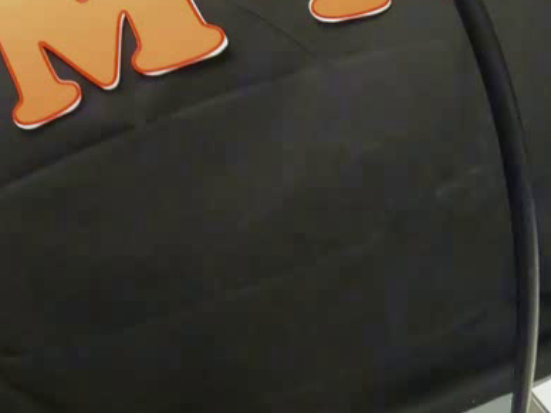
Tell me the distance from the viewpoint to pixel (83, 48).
0.667 m
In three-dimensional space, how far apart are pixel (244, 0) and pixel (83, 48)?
0.286 m
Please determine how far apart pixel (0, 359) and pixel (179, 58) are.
0.765 m
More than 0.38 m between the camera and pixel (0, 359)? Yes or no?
Yes
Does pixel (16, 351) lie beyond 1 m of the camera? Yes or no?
No
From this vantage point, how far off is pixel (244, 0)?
0.711 m
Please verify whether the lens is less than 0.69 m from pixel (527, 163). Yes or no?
Yes
